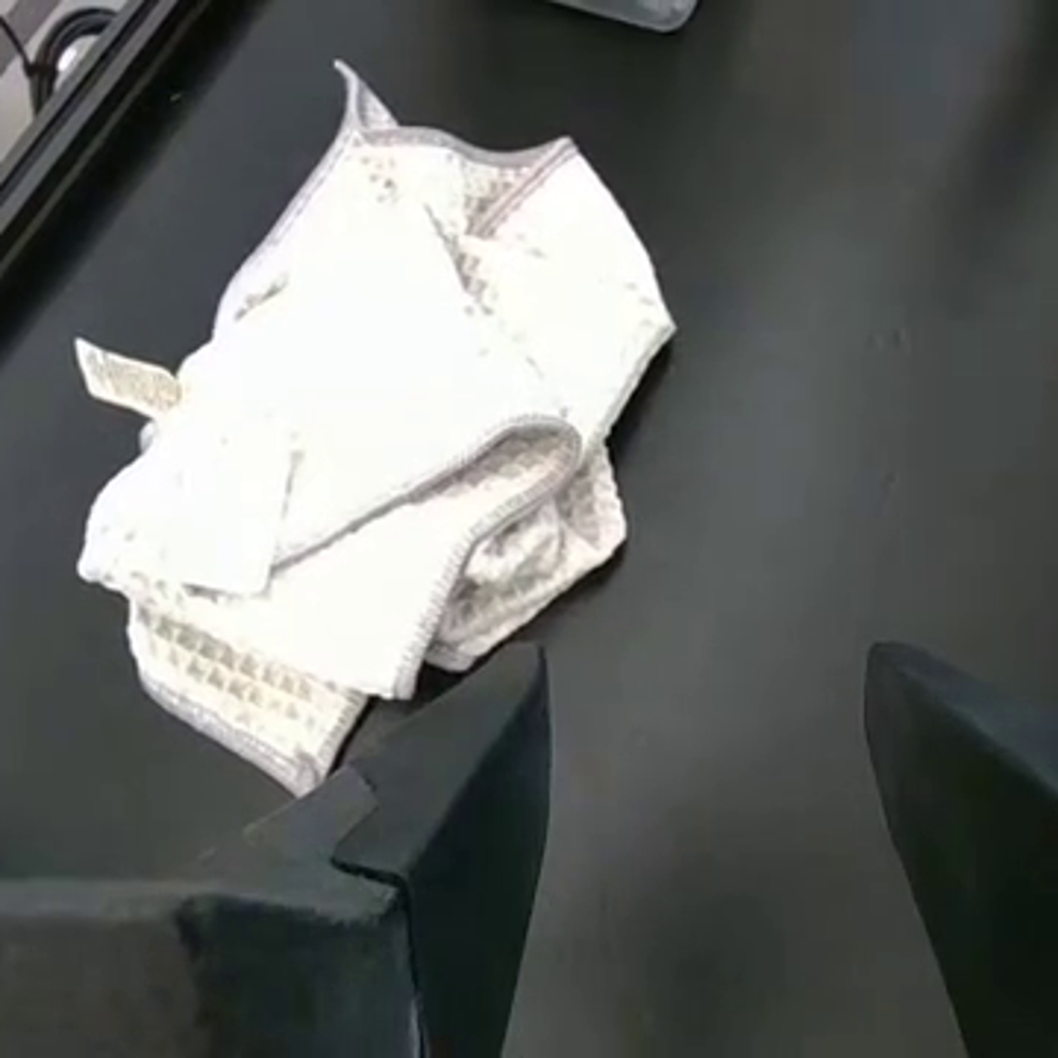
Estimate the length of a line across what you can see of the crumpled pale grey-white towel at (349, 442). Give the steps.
Physical size ≈ 22.1 cm
Edges: (139, 670), (596, 177)
Apparent size = √((596 − 139)² + (670 − 177)²) = 672 px
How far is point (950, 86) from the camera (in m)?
0.367
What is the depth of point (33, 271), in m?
0.356
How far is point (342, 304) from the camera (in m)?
0.283
